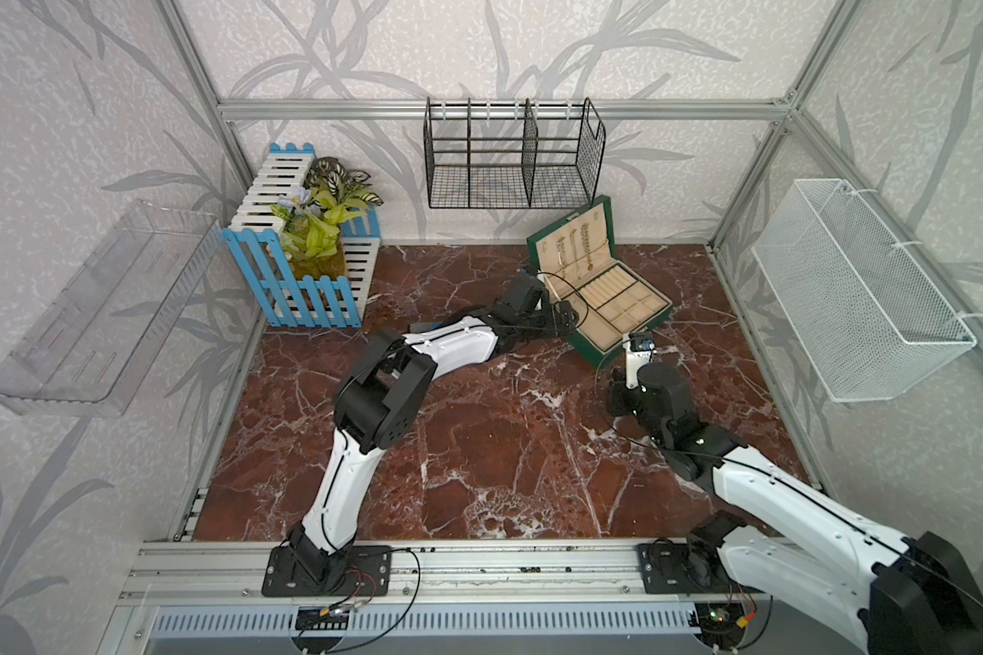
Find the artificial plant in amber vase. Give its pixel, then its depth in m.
(314, 220), 0.899 m
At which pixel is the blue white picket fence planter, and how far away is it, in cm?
(254, 240), 86.7 cm
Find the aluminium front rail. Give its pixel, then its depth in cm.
(193, 572), 76.3 cm
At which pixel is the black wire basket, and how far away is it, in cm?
(480, 155), 107.8 cm
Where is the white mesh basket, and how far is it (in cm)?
(876, 329), 63.5 cm
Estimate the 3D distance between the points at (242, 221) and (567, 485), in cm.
79.9
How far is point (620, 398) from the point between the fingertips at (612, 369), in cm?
10.4
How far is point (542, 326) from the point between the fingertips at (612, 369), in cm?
15.2
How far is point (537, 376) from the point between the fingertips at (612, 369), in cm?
18.0
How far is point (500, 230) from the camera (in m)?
1.25
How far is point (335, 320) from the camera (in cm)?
105.3
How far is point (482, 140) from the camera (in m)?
1.05
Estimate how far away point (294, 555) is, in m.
0.66
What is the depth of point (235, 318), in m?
1.07
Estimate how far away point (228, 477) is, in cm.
85.7
